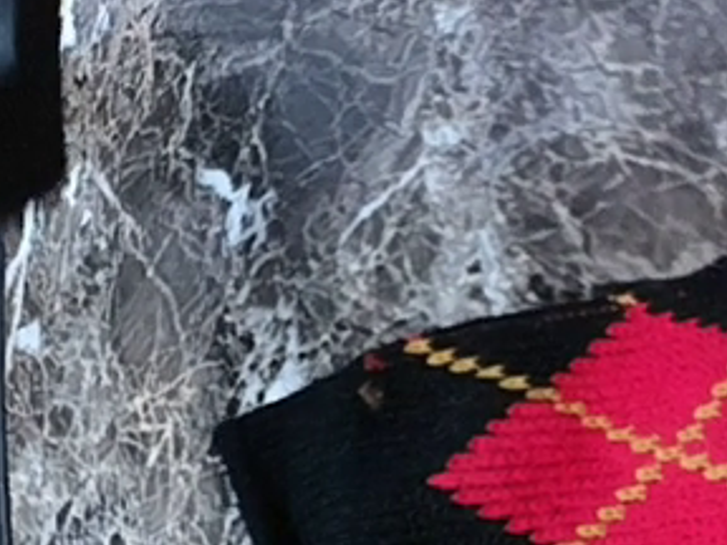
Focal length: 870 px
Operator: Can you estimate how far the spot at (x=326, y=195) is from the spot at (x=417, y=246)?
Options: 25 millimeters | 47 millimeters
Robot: 25 millimeters
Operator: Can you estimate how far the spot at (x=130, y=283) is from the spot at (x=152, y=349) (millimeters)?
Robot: 21 millimeters
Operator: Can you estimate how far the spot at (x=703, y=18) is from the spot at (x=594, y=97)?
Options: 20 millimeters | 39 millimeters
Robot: 20 millimeters
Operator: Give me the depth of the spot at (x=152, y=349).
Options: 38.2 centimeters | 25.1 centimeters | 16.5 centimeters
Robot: 16.5 centimeters
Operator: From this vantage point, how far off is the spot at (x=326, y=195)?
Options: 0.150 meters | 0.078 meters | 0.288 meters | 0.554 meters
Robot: 0.150 meters
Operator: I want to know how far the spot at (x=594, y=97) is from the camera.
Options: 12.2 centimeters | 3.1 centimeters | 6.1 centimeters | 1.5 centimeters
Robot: 12.2 centimeters
